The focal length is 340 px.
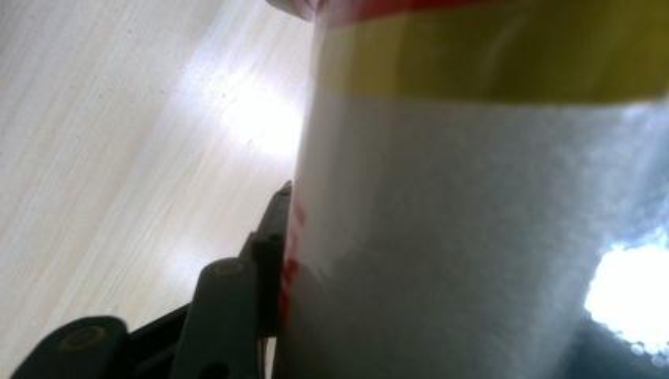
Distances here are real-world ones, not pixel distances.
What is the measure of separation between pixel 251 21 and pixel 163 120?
9.6 centimetres

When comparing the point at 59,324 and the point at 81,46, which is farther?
the point at 59,324

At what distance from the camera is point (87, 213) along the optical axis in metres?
0.20

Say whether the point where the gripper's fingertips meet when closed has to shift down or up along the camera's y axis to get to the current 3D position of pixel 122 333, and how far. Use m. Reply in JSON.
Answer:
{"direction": "down", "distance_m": 0.020}

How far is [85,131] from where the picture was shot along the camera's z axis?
174mm

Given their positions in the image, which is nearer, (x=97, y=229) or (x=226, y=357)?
(x=226, y=357)

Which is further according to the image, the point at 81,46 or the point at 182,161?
the point at 182,161

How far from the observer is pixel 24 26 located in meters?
0.13

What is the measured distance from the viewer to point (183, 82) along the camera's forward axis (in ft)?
0.72

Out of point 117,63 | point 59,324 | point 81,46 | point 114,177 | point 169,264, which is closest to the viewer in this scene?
point 81,46

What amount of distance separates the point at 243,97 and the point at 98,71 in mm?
137

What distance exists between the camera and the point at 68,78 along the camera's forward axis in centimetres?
15.2

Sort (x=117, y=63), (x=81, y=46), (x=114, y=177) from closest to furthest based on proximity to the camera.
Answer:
(x=81, y=46) → (x=117, y=63) → (x=114, y=177)

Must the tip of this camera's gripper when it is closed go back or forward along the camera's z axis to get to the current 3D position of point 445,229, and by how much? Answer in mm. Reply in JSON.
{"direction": "back", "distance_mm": 59}

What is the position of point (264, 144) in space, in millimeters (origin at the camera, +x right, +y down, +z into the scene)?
(-79, -51, 388)

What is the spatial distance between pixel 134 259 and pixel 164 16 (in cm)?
19.2

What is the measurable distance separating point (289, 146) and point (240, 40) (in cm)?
22.6

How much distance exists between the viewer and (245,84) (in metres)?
0.28

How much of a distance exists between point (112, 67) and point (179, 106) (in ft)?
0.19

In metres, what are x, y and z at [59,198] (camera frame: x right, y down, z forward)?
(-0.146, 0.005, 0.181)

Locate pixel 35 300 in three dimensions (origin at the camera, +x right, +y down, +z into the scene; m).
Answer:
(-0.179, 0.067, 0.205)

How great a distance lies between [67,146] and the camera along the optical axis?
169mm

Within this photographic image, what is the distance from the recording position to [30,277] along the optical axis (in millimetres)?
192

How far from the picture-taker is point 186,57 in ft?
0.69

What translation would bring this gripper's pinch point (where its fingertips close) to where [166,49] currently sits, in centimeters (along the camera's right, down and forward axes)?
(-10.3, -8.5, 8.0)

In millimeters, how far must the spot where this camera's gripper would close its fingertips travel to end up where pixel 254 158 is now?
294

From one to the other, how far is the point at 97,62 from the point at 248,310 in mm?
157
